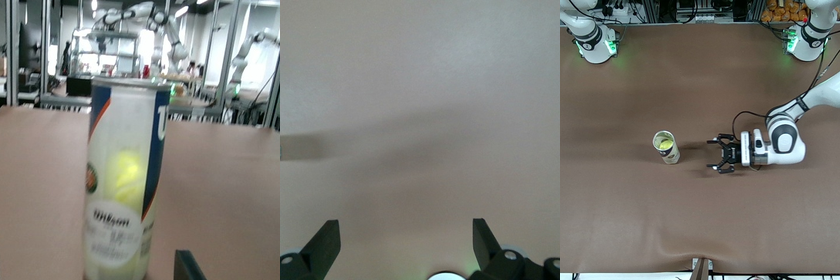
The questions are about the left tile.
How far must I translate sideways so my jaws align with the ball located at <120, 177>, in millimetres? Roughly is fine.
23 millimeters right

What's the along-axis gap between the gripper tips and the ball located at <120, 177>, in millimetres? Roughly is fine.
~105 millimeters

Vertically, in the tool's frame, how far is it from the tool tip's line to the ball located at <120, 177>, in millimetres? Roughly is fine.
32 millimeters up

